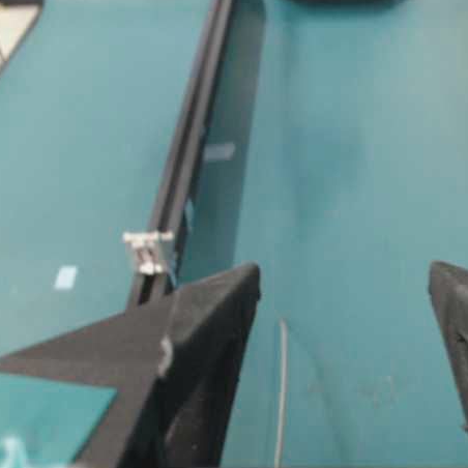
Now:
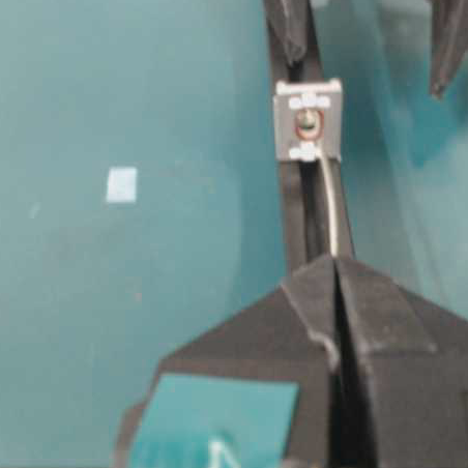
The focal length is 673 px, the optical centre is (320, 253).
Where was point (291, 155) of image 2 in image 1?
[141, 270]
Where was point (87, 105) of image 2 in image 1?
[59, 224]
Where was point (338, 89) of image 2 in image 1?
[157, 237]
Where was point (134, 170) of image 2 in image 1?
[75, 268]
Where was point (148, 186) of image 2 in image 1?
[80, 279]
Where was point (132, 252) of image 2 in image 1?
[60, 318]
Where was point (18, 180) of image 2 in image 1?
[7, 271]
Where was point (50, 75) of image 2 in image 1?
[42, 203]
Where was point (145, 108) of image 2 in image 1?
[93, 227]
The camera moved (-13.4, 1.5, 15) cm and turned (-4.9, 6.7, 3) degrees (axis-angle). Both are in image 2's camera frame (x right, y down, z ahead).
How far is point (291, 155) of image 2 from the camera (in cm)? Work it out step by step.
Same point in image 1: (141, 270)
Lens distortion: small
Corrected for the turn = (141, 270) rotated by (4.9, -6.7, -3) degrees = (53, 224)
Disparity in x = 53 - 291 = -238 px
Pixels from centre = 53 - 320 = -267 px
Depth = (focal length * move right - pixels from centre * move ahead) / disparity = (673 * (-13.4) - (-267) * 15) / (-238) = (-9018.2 - (-4005)) / (-238) = -5013.2 / (-238) = 21.1 cm
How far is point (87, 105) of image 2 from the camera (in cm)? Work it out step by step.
Same point in image 1: (59, 224)
Lens distortion: small
Corrected for the turn = (59, 224) rotated by (4.9, -6.7, -3) degrees = (-41, 179)
Disparity in x = -41 - 87 = -128 px
Pixels from centre = -41 - 320 = -361 px
Depth = (focal length * move right - pixels from centre * move ahead) / disparity = (673 * (-13.4) - (-361) * 15) / (-128) = (-9018.2 - (-5415)) / (-128) = -3603.2 / (-128) = 28.1 cm
